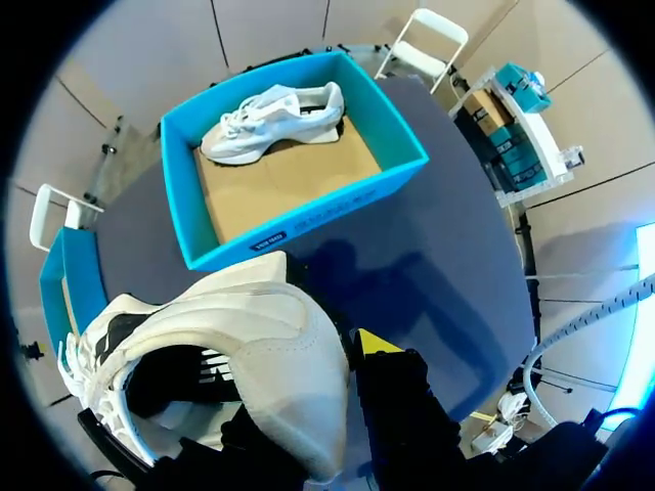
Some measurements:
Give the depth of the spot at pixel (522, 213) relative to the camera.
Around 150.7 centimetres.
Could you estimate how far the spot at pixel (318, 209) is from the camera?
About 27.4 centimetres.
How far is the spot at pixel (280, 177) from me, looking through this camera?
I'd estimate 38.6 centimetres.
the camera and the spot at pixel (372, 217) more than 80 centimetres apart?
no
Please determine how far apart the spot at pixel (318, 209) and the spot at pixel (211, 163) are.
Somewhere around 29.0 centimetres.
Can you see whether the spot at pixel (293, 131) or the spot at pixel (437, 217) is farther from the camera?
That would be the spot at pixel (437, 217).
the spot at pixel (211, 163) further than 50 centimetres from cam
no
